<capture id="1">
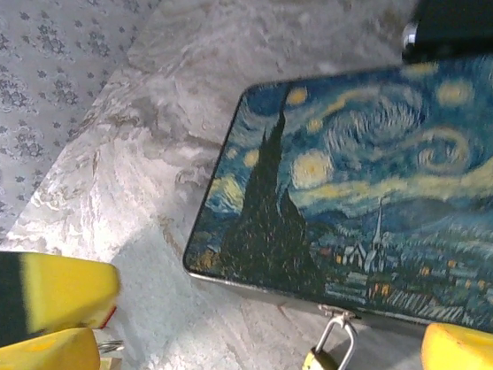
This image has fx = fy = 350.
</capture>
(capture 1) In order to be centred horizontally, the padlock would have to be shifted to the left.
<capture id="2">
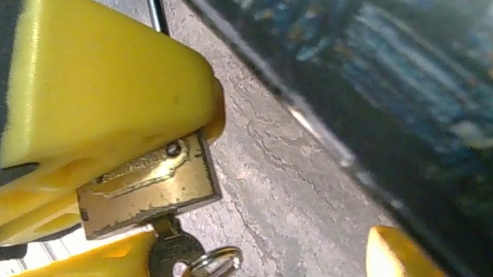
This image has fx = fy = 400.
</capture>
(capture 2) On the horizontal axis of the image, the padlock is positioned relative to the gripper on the left.
